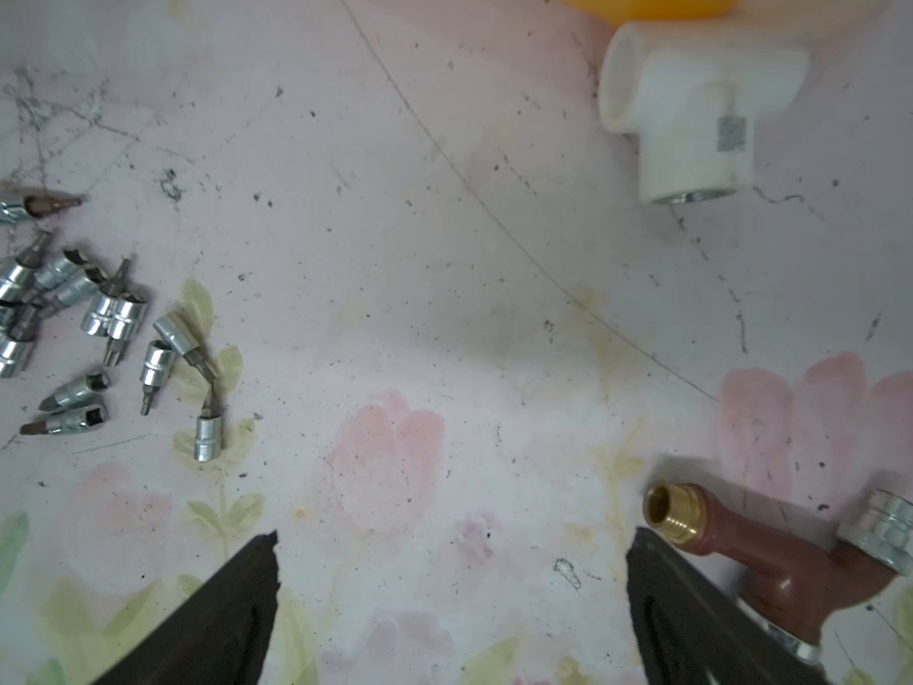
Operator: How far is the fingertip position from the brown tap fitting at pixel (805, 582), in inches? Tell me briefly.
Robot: Looks like 6.8 inches.
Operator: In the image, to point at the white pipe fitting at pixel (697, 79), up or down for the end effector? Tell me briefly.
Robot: Up, as the camera sees it.
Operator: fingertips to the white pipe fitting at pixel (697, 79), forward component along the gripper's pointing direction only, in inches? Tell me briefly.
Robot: Still 3.5 inches.
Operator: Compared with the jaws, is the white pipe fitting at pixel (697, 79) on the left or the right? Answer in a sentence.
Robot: I'm going with right.
